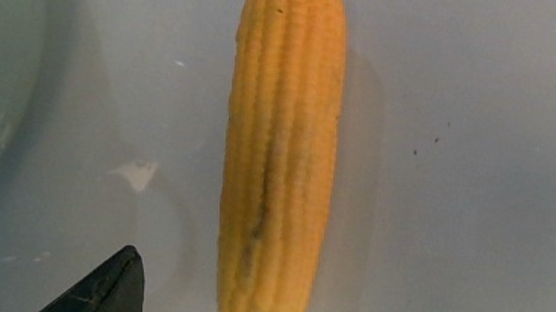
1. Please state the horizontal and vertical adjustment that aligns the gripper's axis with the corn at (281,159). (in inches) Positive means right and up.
[-1.3, -2.4]
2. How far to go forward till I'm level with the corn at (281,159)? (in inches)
5.1
